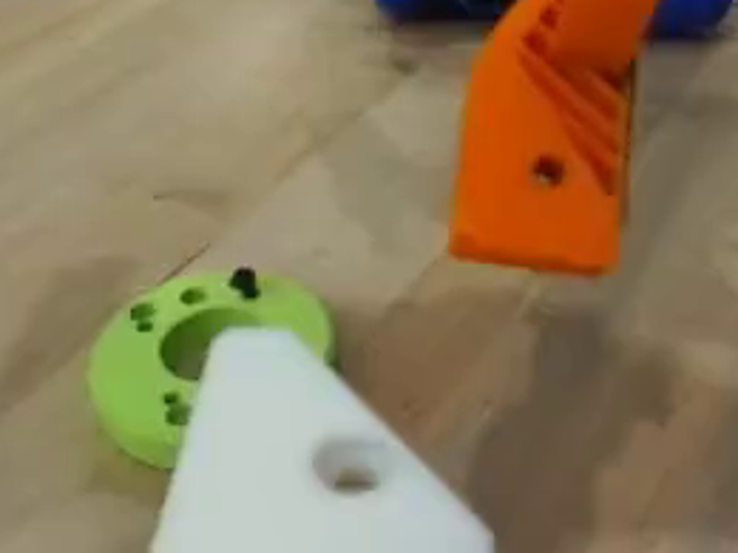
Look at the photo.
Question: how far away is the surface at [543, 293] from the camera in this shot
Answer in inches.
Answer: 17 inches

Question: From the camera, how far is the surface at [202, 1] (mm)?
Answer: 649 millimeters

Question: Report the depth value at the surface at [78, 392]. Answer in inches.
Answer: 16 inches

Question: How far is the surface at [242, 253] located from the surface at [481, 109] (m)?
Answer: 0.24 meters

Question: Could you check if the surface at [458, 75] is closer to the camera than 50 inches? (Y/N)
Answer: Y

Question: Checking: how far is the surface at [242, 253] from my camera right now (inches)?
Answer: 18 inches

